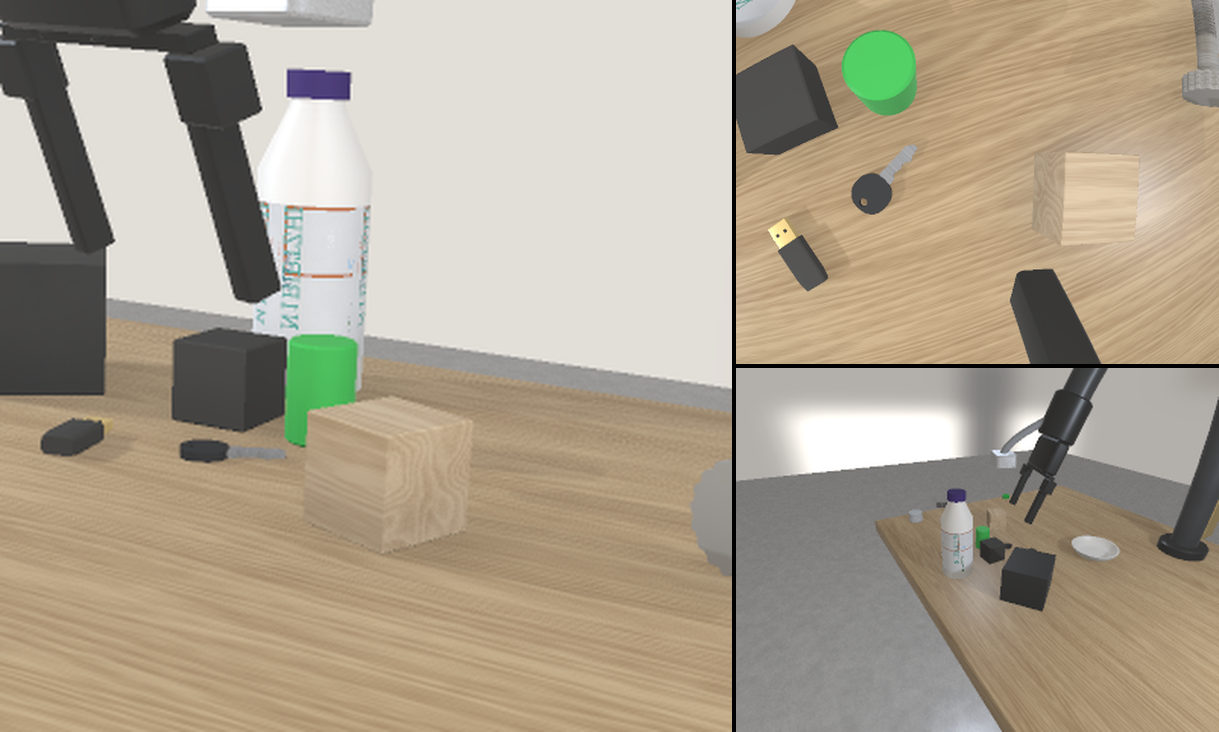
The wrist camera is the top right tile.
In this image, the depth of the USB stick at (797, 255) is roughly 14.4 centimetres.
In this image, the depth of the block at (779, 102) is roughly 11.4 centimetres.
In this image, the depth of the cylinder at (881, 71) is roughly 11.4 centimetres.
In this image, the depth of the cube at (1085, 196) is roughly 13.5 centimetres.
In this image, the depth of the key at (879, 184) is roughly 15.4 centimetres.
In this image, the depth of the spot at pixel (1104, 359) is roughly 18.8 centimetres.
